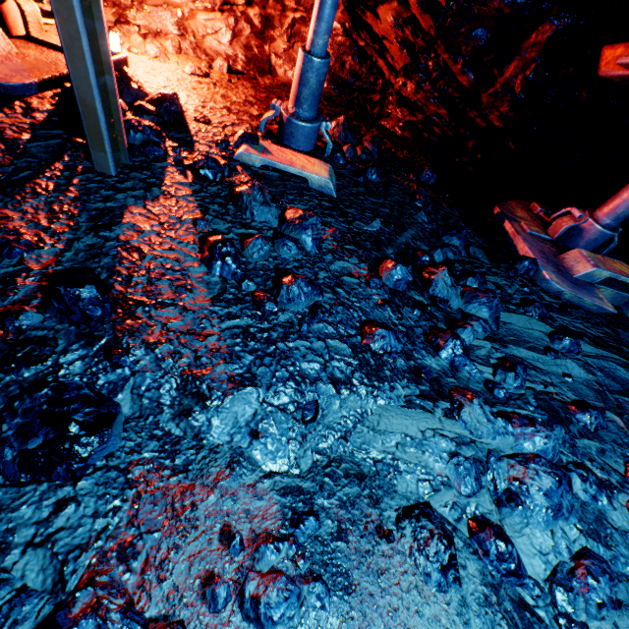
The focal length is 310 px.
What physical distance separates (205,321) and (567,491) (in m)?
1.93

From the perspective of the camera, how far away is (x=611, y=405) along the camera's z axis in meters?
2.16

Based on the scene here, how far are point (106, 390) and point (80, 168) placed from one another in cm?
146

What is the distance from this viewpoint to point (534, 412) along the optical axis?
1865 millimetres

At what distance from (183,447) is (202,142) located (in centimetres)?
229

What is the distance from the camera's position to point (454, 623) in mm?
1078

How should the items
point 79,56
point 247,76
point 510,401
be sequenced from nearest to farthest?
1. point 79,56
2. point 510,401
3. point 247,76

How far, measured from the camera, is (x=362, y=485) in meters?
1.31

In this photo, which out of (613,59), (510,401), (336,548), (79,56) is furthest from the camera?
(613,59)

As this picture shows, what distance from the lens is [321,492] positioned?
1227 mm

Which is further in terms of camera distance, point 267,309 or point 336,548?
point 267,309

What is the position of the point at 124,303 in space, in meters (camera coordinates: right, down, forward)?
(-0.85, -0.05, 1.41)

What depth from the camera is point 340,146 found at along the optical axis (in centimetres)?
305

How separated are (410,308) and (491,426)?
2.72ft

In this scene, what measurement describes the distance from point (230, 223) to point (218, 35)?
150 inches

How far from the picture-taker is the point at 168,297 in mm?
1497

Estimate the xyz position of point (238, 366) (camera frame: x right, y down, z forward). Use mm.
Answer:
(-338, 229, 1395)

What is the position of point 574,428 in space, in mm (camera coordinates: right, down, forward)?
(1564, 689, 1893)

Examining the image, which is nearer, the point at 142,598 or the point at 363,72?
the point at 142,598

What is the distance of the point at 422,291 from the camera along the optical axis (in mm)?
2314

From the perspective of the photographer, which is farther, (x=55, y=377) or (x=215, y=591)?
(x=55, y=377)

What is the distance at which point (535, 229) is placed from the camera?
3.55 metres

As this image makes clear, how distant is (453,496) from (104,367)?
1.58 meters
